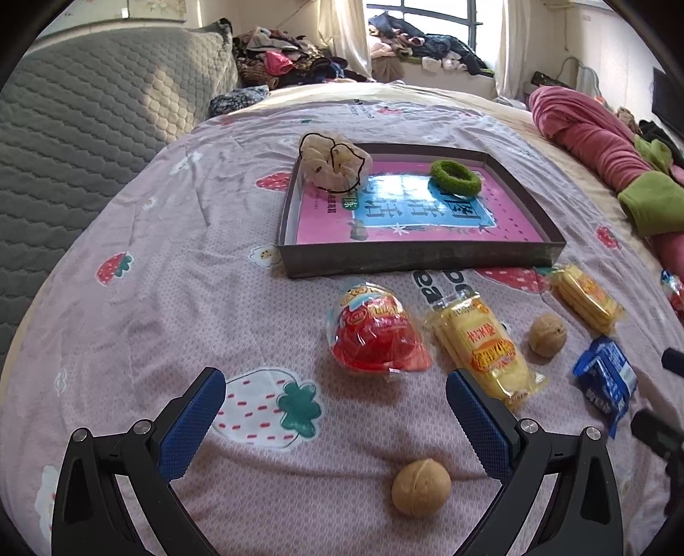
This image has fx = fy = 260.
which is narrower irl: the beige scrunchie or the red snack pack? Answer: red snack pack
How does the dark tray at 411,259 compare with the red snack pack in distance from the camera? Answer farther or closer. Answer: farther
Where is the beige scrunchie vertically in the frame compared to the red snack pack, up or down? Answer: up
